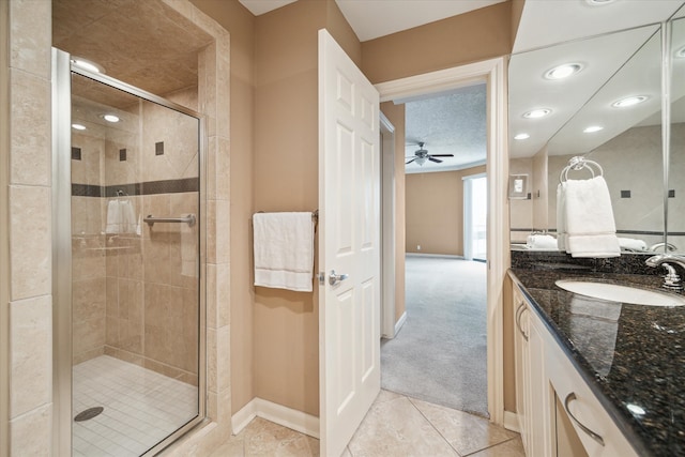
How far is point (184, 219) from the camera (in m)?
1.866
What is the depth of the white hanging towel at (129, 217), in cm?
192.4
